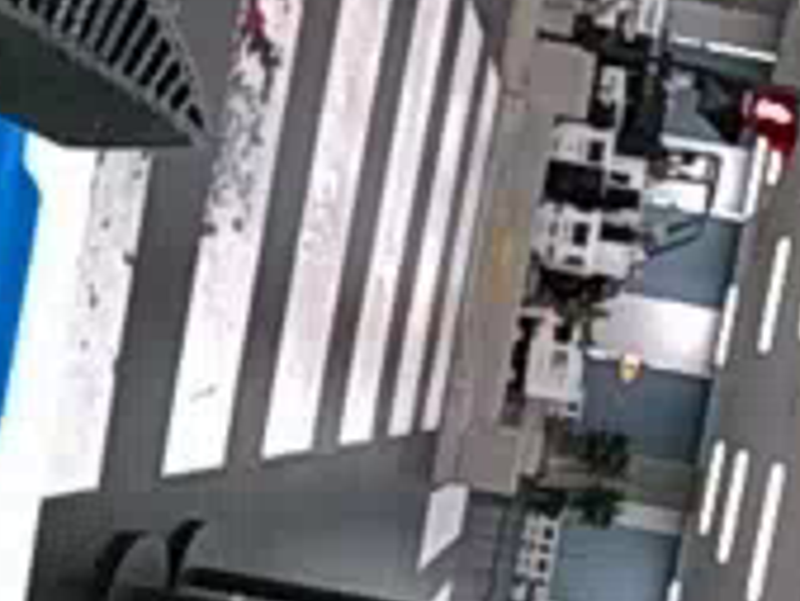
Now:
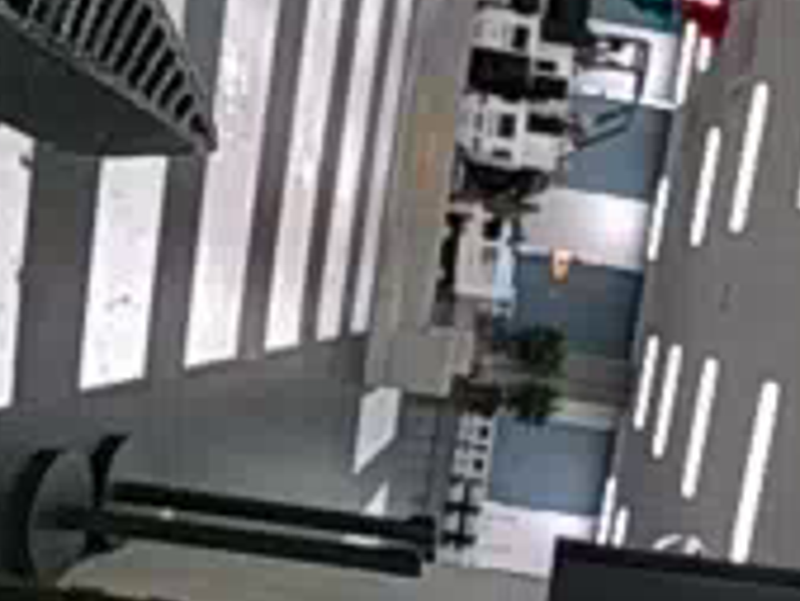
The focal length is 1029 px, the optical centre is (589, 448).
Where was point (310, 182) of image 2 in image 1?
[390, 283]
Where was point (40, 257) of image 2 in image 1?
[135, 350]
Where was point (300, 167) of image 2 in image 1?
[382, 269]
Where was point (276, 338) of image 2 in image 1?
[351, 433]
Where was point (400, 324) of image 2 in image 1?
[470, 422]
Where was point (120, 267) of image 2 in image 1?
[208, 360]
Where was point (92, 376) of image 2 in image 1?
[174, 463]
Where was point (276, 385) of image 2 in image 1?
[350, 479]
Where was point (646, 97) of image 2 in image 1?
[716, 208]
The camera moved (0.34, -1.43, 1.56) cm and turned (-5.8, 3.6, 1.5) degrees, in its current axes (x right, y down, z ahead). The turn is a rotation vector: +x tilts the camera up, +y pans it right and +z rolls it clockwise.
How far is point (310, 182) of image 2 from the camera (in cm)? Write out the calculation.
Same point in image 1: (390, 283)
Lens distortion: small
Corrected for the turn = (390, 283) rotated by (5.8, -3.6, -1.5) degrees = (311, 177)
Parallax in y = 177 - 182 = -5 px, too small to triangulate
Estimated depth ~ 424.0 cm
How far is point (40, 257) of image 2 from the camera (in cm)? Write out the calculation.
Same point in image 1: (135, 350)
Lens distortion: small
Corrected for the turn = (135, 350) rotated by (5.8, -3.6, -1.5) degrees = (44, 252)
Parallax in y = 252 - 257 = -5 px, too small to triangulate
Estimated depth ~ 210.6 cm
